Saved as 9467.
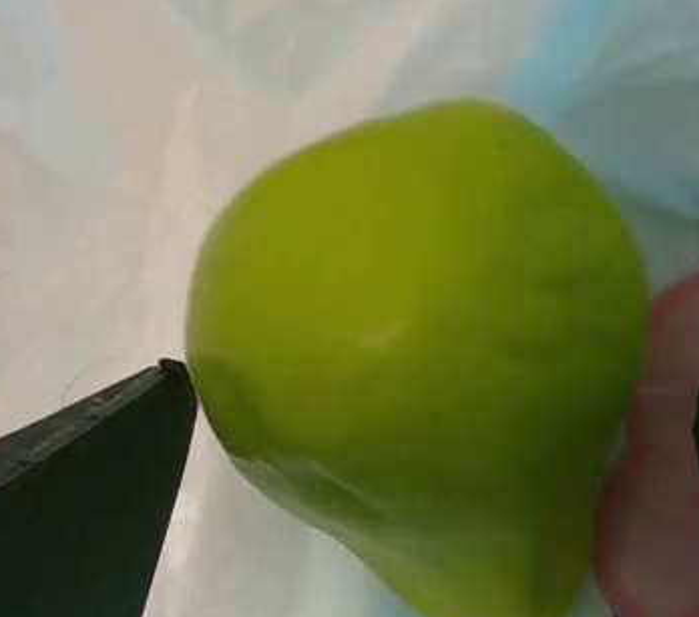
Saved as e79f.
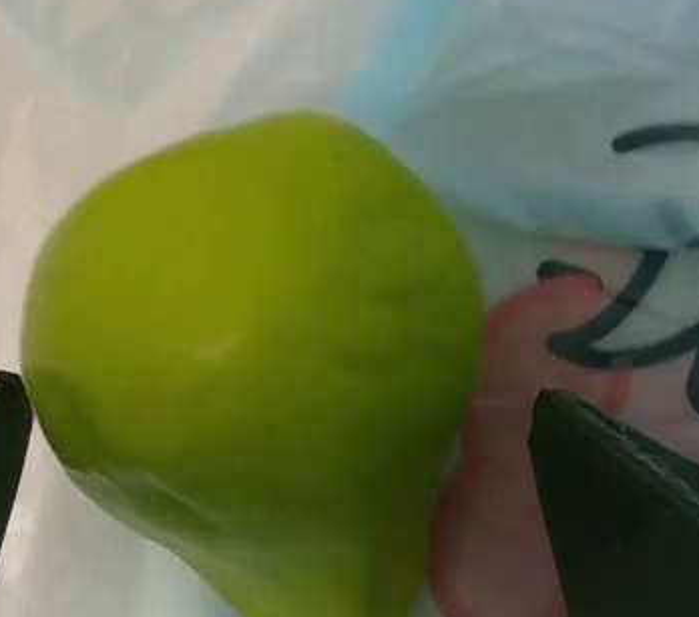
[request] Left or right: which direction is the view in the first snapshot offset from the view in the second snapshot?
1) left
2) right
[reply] 1
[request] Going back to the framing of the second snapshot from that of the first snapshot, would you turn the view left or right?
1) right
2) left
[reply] 1
